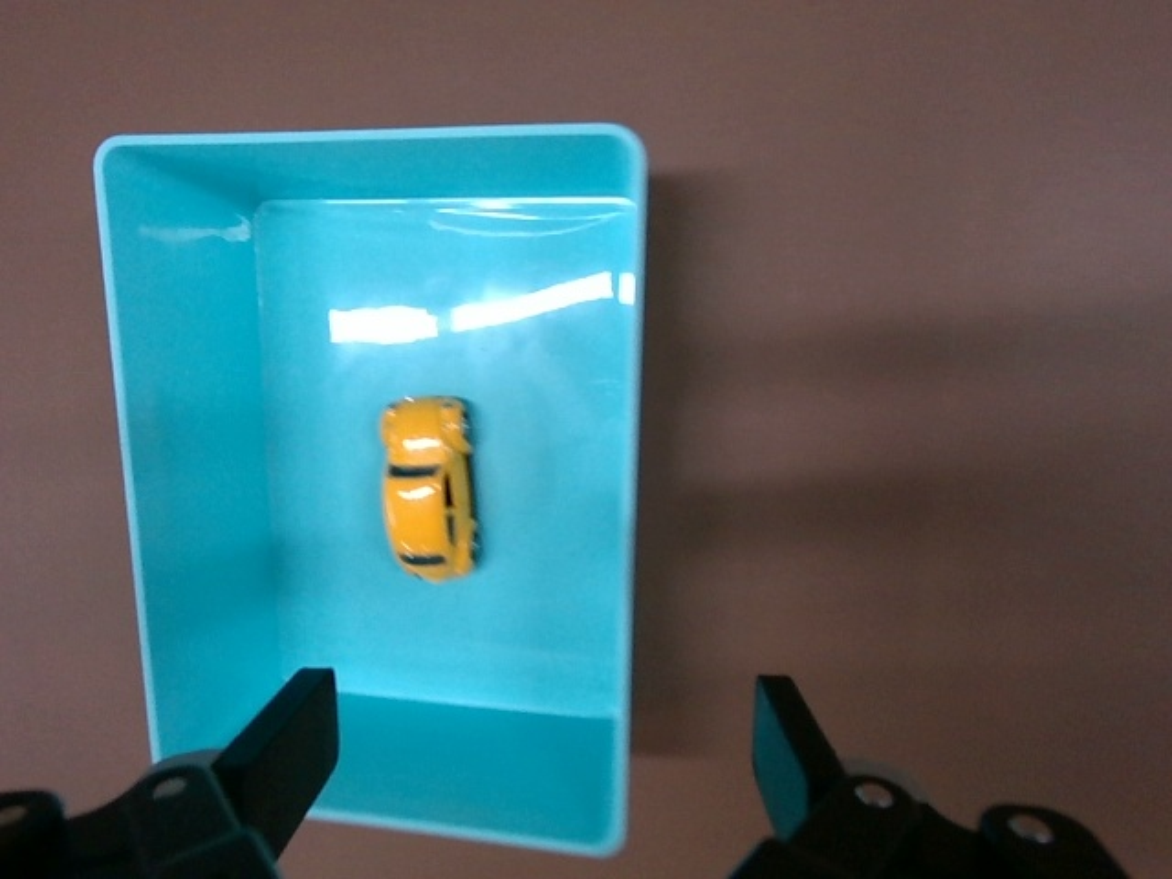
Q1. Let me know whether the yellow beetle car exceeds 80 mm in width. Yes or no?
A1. No

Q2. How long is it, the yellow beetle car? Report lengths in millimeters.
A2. 101 mm

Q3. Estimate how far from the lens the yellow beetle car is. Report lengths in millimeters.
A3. 377 mm

